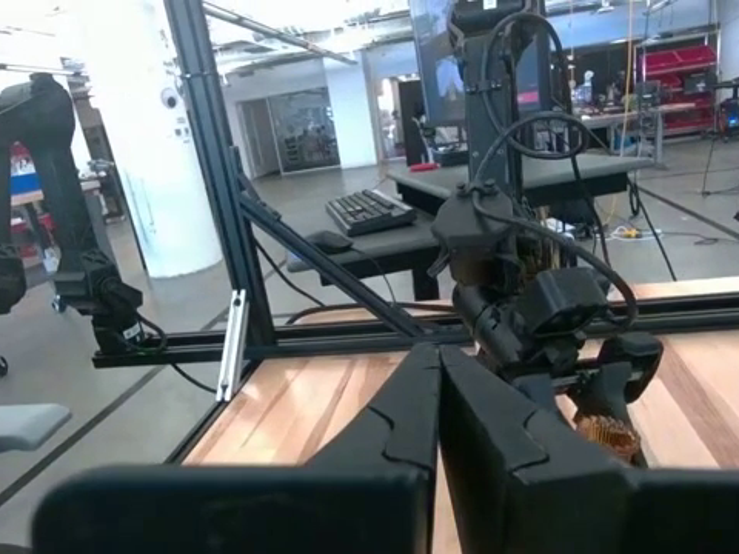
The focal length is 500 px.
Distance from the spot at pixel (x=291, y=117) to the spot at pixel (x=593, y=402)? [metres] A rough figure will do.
around 4.6 meters

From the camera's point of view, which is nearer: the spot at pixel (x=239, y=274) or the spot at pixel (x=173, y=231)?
the spot at pixel (x=239, y=274)

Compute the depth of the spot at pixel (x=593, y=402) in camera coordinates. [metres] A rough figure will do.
around 0.3 meters

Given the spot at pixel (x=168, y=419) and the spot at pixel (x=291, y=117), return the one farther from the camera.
the spot at pixel (x=291, y=117)

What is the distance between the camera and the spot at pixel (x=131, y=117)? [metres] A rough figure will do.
around 3.6 meters

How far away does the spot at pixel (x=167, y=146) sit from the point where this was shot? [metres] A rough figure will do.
around 3.7 meters

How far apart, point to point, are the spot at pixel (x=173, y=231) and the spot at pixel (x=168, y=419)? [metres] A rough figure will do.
around 2.0 meters

